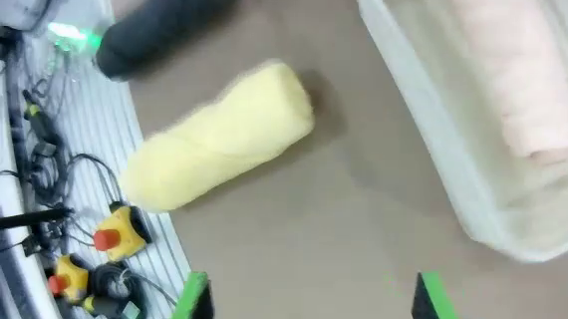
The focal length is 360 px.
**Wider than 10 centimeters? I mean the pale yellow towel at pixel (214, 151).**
No.

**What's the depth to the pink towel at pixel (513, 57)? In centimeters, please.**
About 25.1 centimeters.

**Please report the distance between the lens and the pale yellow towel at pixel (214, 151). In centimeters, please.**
About 33.2 centimeters.

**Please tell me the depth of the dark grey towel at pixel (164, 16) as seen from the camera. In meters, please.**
About 0.342 meters.

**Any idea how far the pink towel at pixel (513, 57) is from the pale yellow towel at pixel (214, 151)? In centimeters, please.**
About 27.9 centimeters.

